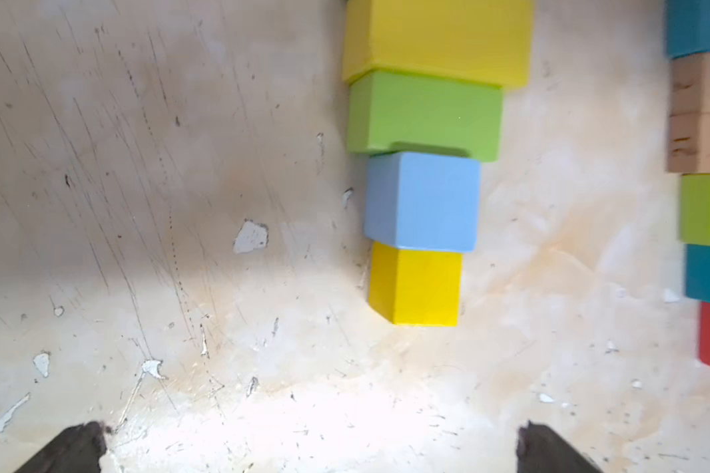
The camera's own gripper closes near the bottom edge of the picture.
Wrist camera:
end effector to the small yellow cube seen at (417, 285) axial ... 6.2 cm
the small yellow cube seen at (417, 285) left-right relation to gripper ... right
